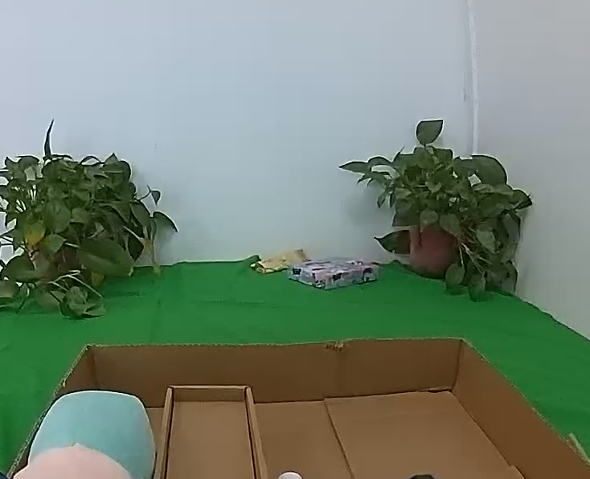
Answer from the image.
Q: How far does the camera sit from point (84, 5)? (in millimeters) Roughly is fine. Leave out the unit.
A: 1087
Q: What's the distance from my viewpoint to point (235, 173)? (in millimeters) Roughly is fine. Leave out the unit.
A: 1244
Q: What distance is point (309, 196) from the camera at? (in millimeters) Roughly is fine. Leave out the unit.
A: 1288
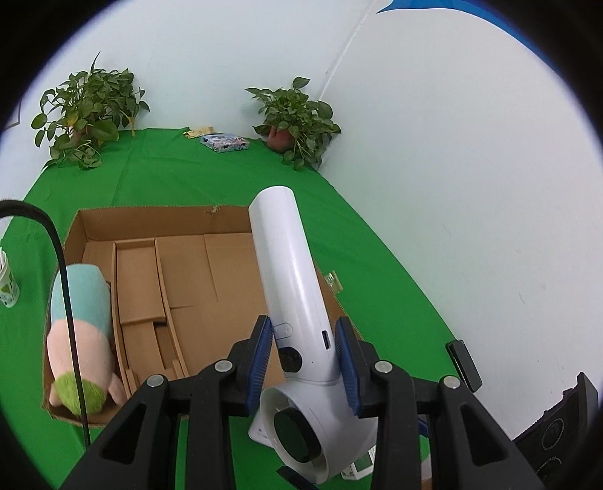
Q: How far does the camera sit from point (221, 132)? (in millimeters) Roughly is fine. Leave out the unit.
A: 960
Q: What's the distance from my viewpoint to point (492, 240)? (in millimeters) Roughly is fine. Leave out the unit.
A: 484
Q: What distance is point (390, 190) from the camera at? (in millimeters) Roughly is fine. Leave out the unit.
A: 760
